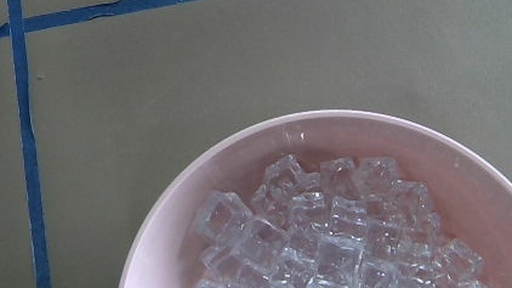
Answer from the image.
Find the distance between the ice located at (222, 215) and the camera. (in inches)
roughly 12.2 in
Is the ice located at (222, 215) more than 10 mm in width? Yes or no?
yes
